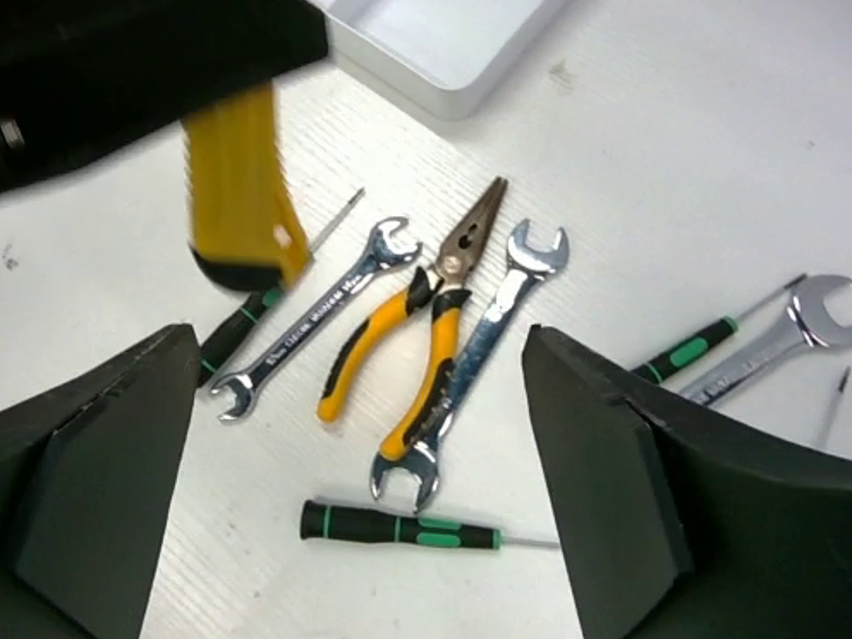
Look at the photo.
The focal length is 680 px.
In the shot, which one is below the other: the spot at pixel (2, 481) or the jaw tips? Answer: The spot at pixel (2, 481).
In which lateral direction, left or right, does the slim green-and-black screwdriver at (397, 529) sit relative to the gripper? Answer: Right.
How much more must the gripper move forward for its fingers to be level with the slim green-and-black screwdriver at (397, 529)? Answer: ~1 in.
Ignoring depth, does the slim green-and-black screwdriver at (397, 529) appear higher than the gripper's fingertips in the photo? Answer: No.
